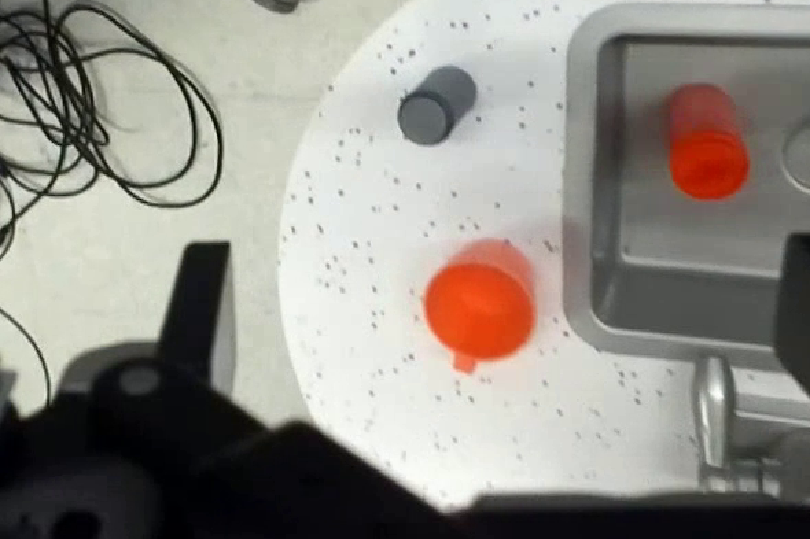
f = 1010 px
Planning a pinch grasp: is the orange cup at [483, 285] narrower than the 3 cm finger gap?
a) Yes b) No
b
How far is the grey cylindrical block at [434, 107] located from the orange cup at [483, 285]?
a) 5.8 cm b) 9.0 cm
b
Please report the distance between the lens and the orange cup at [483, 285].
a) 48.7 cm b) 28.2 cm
a
